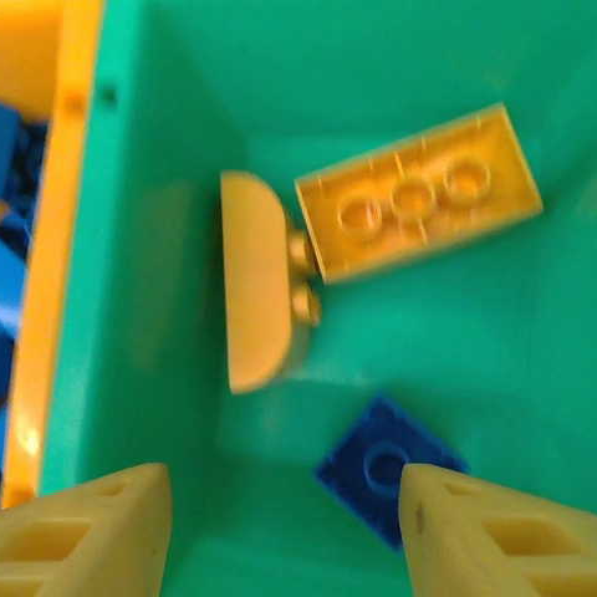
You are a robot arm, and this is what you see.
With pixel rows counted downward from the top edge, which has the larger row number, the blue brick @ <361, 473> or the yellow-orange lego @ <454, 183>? the blue brick
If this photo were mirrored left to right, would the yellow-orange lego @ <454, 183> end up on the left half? yes
